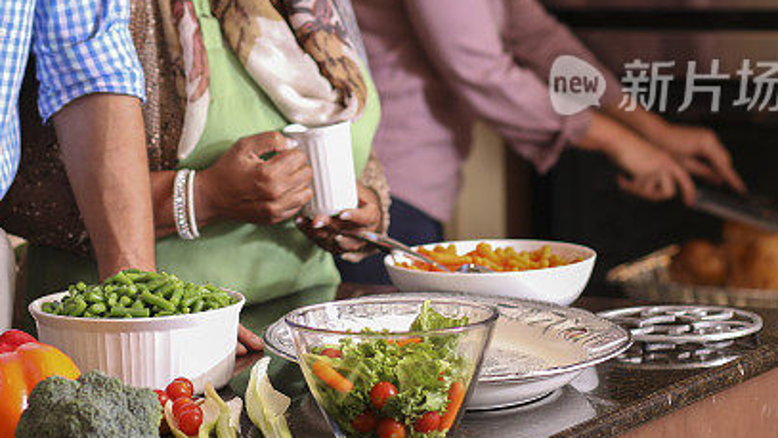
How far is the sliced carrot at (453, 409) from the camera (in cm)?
338.1
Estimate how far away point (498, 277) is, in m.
3.98
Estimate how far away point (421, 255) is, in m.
4.08
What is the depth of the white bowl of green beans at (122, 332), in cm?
351.0
